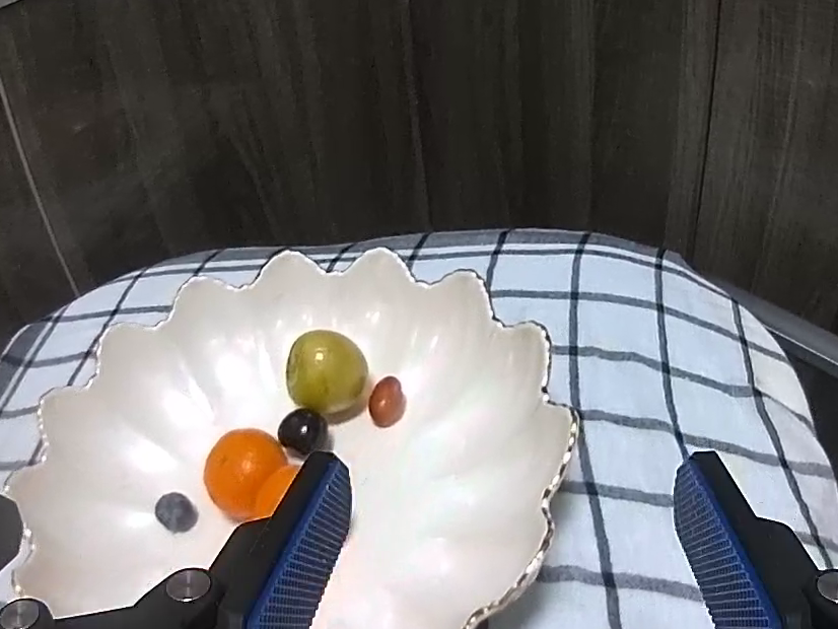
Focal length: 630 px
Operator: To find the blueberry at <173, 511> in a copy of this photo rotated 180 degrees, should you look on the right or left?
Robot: right
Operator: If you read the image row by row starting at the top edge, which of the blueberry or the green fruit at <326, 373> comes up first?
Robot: the green fruit
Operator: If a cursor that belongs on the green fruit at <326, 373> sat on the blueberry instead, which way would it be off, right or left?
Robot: left
